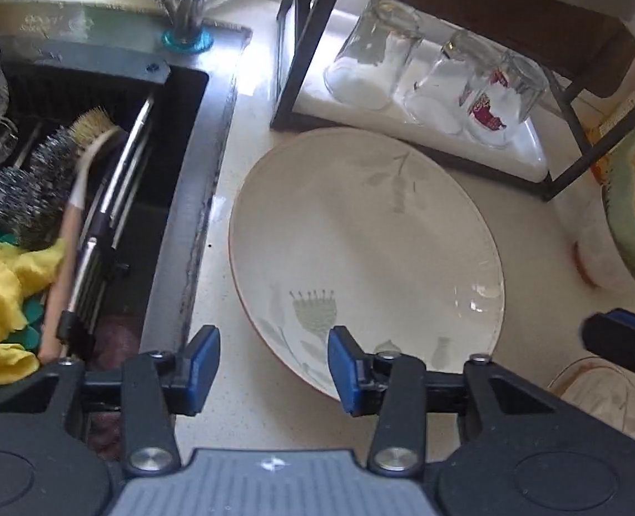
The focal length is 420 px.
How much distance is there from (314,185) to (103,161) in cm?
17.6

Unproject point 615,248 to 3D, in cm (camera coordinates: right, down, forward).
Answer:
(26.0, -0.4, 29.4)

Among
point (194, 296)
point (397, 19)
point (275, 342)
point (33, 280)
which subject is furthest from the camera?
point (397, 19)

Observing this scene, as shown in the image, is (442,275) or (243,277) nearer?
(243,277)

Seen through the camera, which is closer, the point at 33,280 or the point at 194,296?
the point at 194,296

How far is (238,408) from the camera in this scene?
211 mm

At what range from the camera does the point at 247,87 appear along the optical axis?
31.0 cm

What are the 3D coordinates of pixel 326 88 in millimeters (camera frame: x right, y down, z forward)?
(9, -139, 324)

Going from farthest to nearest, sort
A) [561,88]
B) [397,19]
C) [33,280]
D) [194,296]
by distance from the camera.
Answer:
[561,88]
[397,19]
[33,280]
[194,296]

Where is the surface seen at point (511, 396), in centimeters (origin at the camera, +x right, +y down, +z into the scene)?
(4.6, 3.2, 8.6)

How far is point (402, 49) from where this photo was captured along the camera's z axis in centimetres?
31.2

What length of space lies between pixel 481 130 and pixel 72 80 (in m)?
0.36

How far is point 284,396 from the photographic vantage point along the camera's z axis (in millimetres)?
222

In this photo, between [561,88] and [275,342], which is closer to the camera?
[275,342]

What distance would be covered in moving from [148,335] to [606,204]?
37.4 centimetres

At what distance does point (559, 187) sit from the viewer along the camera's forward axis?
36.4 cm

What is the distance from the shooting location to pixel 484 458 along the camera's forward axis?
6.0 cm

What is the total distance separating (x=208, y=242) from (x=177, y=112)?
0.12 metres

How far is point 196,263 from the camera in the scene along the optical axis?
23.7cm

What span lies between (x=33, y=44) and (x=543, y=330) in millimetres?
499

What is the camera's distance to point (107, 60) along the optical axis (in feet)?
0.91

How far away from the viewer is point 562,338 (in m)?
0.32

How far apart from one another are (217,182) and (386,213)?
12.1cm
